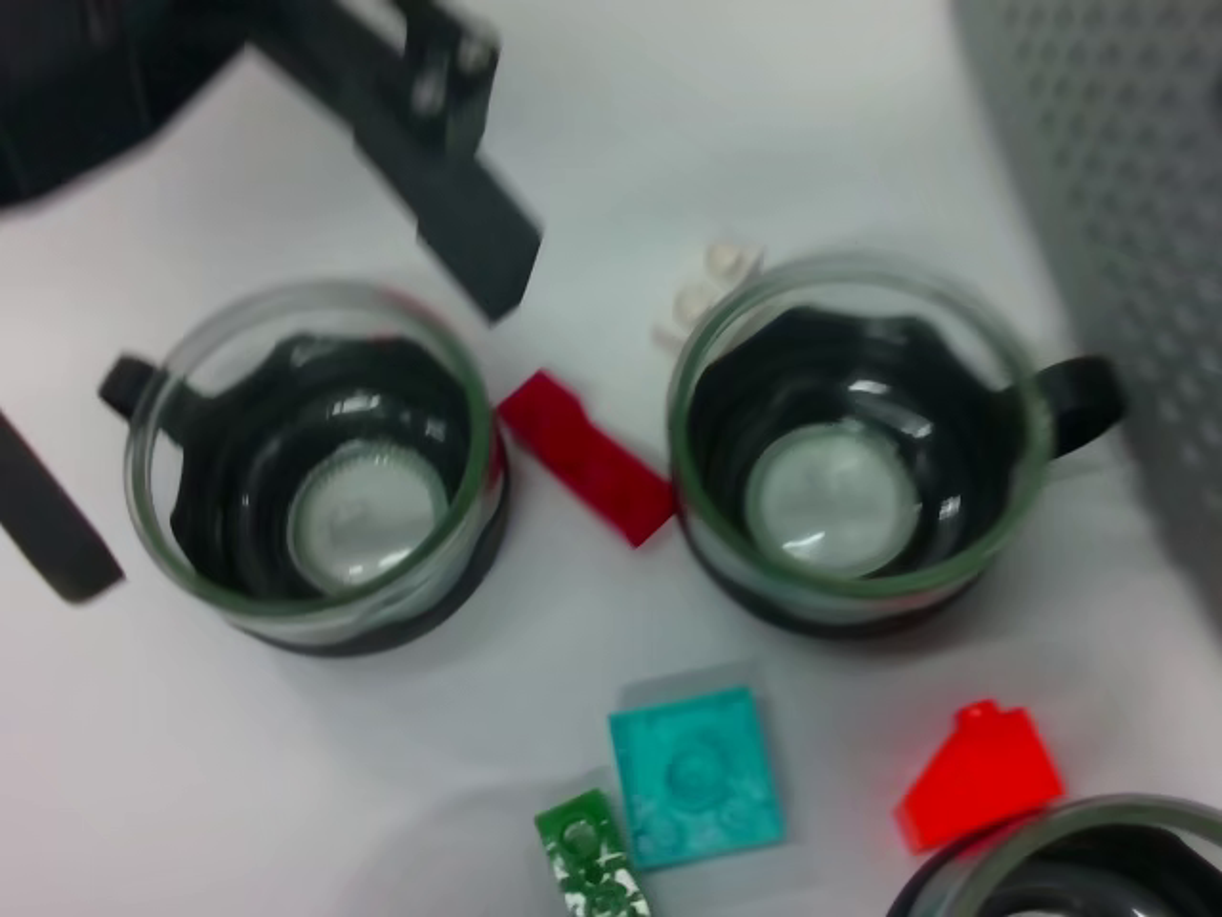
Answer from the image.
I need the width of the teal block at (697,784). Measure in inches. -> roughly 1.3 inches
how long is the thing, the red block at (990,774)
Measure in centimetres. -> roughly 3.1 centimetres
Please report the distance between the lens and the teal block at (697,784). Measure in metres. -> roughly 0.255 metres
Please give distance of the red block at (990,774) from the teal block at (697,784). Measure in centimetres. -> roughly 6.2 centimetres
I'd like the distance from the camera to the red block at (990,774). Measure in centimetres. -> roughly 24.5 centimetres
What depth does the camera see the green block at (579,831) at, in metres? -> roughly 0.254 metres
